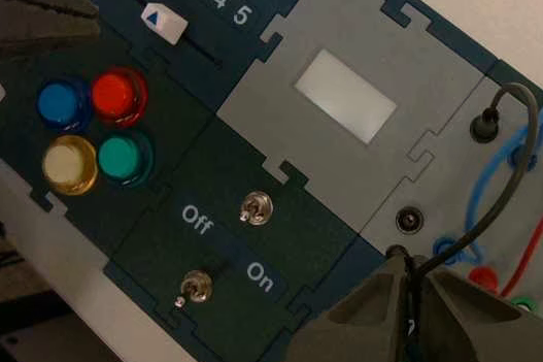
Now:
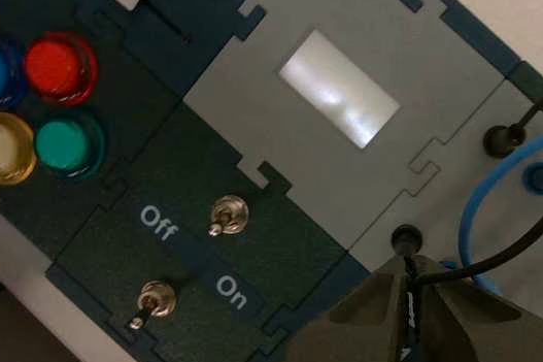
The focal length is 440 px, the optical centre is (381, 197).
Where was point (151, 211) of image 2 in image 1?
[191, 210]
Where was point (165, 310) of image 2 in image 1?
[203, 296]
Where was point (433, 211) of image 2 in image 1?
[431, 194]
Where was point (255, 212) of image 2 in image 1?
[277, 205]
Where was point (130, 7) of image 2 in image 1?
[173, 42]
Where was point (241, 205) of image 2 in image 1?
[266, 199]
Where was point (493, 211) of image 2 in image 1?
[483, 190]
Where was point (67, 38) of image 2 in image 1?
[123, 71]
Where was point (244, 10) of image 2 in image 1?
[264, 37]
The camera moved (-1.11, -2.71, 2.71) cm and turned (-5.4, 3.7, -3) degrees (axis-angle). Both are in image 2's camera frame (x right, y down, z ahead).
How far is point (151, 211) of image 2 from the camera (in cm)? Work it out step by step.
Same point in image 1: (191, 210)
Lens distortion: small
With the camera's turn undone = (191, 210) rotated by (5.4, -3.7, 3) degrees = (156, 157)
Parallax in y = 157 - 211 = -54 px
Pixels from centre = 157 - 197 = -40 px
Depth = (focal length · move down - pixels from centre · move ahead) / parallax = (440 · (-2.71) - (-40) · 2.71) / (-54) = (-1192.4 - (-108.4)) / (-54) = -1084 / (-54) = 20.1 cm
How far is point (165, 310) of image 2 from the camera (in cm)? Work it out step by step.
Same point in image 1: (203, 296)
Lens distortion: small
With the camera's turn undone = (203, 296) rotated by (5.4, -3.7, 3) degrees = (168, 245)
Parallax in y = 245 - 310 = -65 px
Pixels from centre = 245 - 197 = 48 px
Depth = (focal length · move down - pixels from centre · move ahead) / parallax = (440 · (-2.71) - 48 · 2.71) / (-65) = (-1192.4 - 130.08) / (-65) = -1322.48 / (-65) = 20.3 cm
